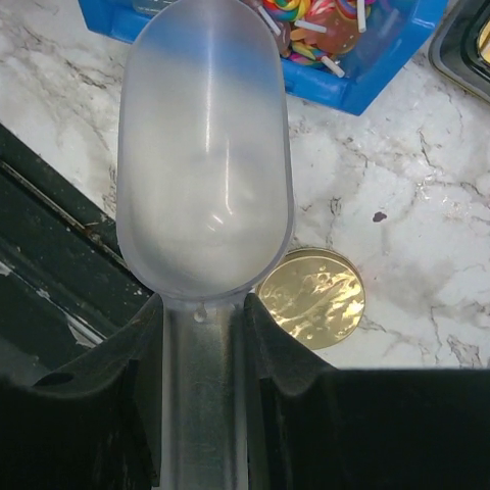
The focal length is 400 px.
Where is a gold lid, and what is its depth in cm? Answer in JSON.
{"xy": [314, 295], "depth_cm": 30.4}
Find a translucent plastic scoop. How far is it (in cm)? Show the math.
Pixel: (205, 211)
Opposite edges: (120, 245), (286, 245)
Size in the image = 286 - 120 = 166 px
Physical size ≈ 5.3 cm
Distance = focal length · physical size / size in the image = 400 · 5.3 / 166 = 12.8 cm
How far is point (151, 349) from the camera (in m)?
0.09
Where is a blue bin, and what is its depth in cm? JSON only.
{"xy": [400, 25], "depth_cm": 15.5}
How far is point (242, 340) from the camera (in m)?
0.12
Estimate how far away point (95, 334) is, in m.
0.34
